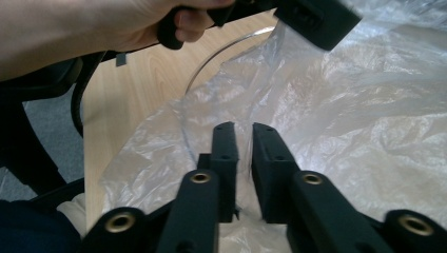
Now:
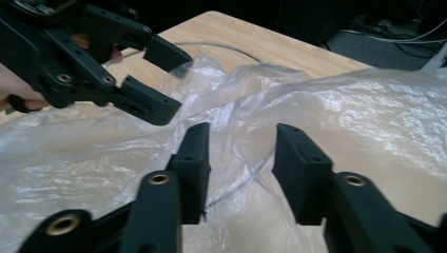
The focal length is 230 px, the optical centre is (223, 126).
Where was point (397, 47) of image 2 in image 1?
out of view
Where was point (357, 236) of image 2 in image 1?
on the gripper
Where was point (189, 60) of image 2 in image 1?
moved
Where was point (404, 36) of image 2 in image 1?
out of view
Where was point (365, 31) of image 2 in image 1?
out of view
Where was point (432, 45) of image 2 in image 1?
out of view
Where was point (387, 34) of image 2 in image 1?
out of view
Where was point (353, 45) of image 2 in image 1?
out of view
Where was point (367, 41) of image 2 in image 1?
out of view
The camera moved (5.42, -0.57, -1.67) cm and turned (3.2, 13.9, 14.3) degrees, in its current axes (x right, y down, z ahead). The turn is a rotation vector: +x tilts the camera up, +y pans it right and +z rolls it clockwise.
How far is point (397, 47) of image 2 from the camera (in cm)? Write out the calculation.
Same point in image 1: out of view, so can't triangulate
Depth: about 157.5 cm
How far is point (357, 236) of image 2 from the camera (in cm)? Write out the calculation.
Same point in image 1: it moves with the camera, so can't triangulate
Depth: about 5.1 cm
